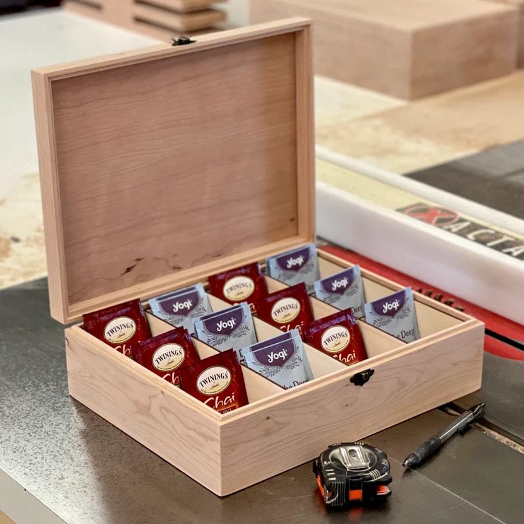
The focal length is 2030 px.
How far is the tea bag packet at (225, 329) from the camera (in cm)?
218.2
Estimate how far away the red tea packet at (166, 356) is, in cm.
212.5
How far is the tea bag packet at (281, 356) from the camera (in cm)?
210.1
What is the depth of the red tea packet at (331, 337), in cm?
215.8
